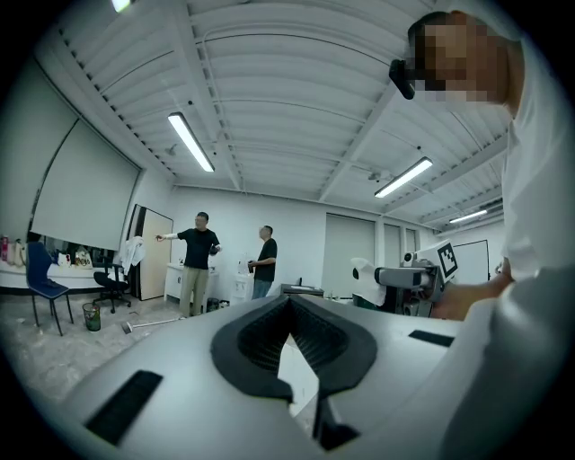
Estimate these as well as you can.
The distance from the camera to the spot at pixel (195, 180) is 3.07 m.
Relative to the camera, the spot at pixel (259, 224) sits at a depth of 3.17 m.
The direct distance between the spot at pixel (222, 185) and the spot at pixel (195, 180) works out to 0.84 m.
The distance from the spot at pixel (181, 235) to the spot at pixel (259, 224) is 1.69 m.
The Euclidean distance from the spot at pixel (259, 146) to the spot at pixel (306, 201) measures 1.82 m.
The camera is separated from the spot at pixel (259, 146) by 2.01 m.
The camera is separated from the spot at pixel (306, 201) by 3.41 m.
